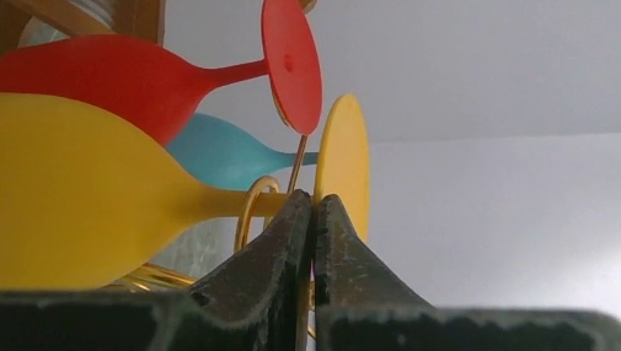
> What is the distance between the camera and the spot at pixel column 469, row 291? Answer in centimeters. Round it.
92 centimeters or so.
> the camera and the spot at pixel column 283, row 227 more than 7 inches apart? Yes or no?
no
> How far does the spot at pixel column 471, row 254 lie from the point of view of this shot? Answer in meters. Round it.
About 0.94 meters from the camera.
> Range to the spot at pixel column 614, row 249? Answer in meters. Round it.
Maybe 0.89 meters.
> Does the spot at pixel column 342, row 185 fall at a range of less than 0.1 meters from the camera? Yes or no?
no
